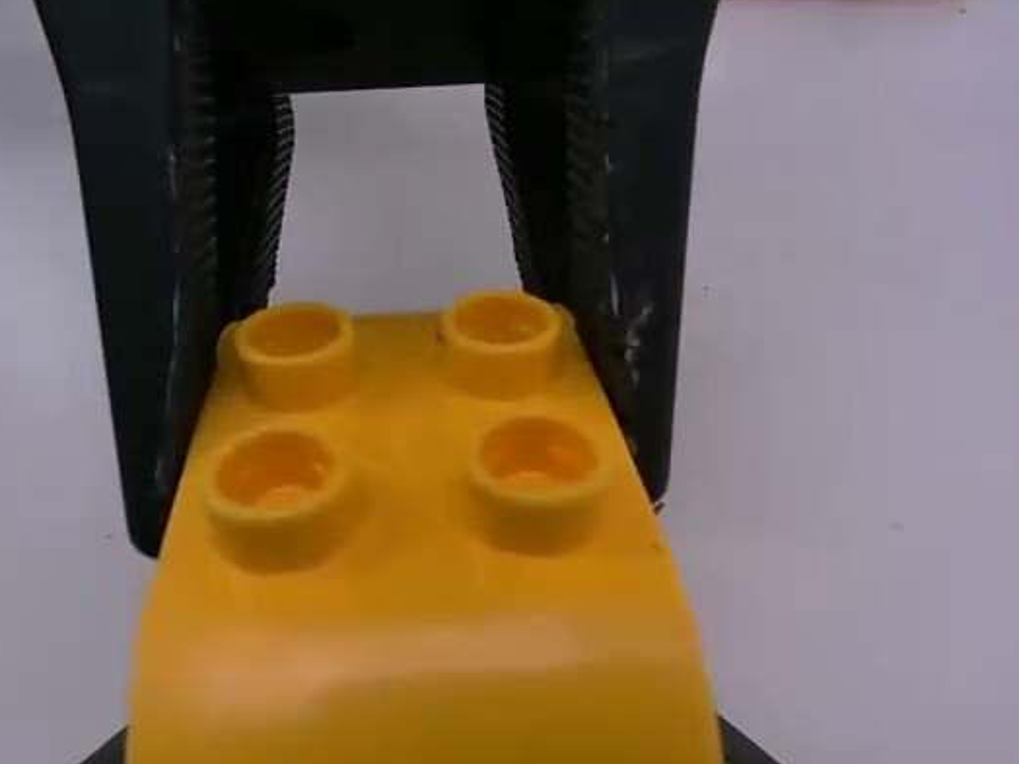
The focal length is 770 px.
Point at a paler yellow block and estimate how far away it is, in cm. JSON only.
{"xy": [424, 702], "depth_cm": 4.5}
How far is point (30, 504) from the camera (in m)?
0.133
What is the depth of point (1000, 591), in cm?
11.8
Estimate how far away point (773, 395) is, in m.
0.151
